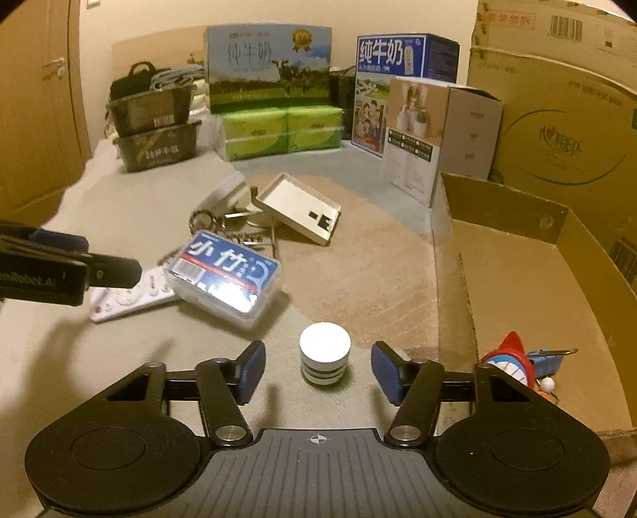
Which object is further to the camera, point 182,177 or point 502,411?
point 182,177

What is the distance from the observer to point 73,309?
0.713 ft

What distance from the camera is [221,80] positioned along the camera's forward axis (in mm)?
481

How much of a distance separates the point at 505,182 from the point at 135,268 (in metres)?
0.497

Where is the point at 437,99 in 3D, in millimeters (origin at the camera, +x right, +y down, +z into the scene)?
(158, -232, 318)

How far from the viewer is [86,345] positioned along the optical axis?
18.8cm

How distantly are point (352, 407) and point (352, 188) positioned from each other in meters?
0.347

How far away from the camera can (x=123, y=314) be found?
0.710ft

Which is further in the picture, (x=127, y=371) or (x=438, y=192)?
(x=438, y=192)

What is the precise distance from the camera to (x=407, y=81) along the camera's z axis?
35.4 centimetres

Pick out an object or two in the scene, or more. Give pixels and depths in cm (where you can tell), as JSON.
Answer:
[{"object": "red-and-white toy", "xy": [512, 363], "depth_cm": 14.4}, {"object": "door", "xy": [36, 120]}, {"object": "small white-capped bottle", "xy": [325, 355], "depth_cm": 16.7}, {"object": "open cardboard box", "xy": [514, 279], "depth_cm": 27.3}]

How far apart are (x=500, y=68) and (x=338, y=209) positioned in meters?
0.359

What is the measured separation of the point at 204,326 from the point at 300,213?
0.170 m

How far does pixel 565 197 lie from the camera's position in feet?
0.987

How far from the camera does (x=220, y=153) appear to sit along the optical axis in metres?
0.561

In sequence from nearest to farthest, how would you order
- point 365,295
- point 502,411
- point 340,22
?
point 502,411 < point 365,295 < point 340,22

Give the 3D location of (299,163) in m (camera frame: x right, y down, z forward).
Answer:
(-0.033, -0.211, 0.531)

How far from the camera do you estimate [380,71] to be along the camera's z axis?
19.36 inches
